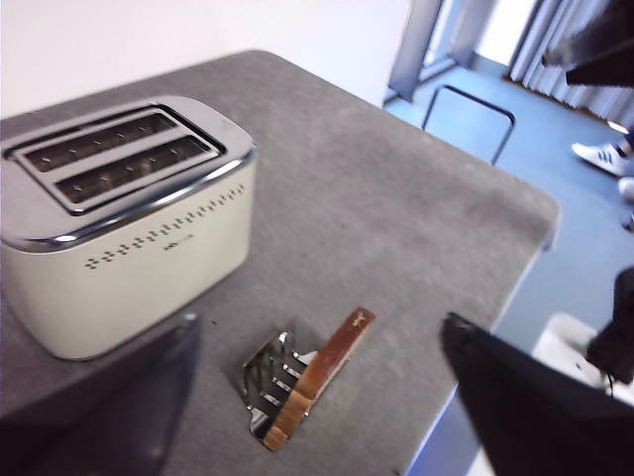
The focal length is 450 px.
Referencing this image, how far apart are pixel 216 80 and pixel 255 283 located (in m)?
0.553

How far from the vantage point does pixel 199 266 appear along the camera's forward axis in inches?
18.93

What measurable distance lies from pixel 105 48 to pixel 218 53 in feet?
0.920

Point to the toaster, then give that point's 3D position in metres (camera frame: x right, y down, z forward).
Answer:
(130, 249), at (-0.166, 0.009, 0.386)

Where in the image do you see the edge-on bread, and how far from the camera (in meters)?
[332, 358], 0.352 meters

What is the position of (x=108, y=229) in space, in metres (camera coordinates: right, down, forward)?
(-0.171, -0.007, 0.358)

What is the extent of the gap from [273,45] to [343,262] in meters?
0.783

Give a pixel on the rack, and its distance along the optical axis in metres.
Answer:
(269, 381), 0.477 metres

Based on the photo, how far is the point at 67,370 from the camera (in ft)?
1.482

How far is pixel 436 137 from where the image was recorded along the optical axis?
0.926 metres

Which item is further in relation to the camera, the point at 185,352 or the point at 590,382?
the point at 590,382

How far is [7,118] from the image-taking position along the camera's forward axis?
28.44 inches

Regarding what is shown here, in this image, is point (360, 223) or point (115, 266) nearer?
point (115, 266)

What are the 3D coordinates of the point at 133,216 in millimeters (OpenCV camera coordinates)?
(-157, -18, 370)

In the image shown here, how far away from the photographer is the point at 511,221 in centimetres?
75.6

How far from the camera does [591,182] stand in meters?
2.847

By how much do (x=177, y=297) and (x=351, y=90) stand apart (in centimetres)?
133.7

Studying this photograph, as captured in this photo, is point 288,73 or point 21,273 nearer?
point 21,273

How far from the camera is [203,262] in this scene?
48.5 centimetres

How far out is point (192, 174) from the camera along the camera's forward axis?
0.416 meters
